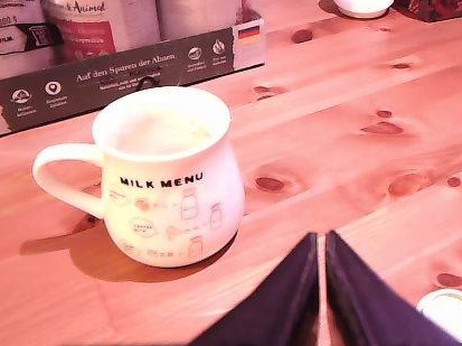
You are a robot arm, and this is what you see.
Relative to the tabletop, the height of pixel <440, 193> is 0.0 centimeters.
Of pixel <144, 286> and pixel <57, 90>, pixel <144, 286> is lower.
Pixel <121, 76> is 2.6 centimeters above the tabletop.
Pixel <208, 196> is 5.6 centimeters above the tabletop.
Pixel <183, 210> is 5.3 centimeters above the tabletop.
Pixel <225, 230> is 2.3 centimeters above the tabletop.
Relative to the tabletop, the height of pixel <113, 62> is 4.2 centimeters.
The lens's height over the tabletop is 26.7 centimeters.
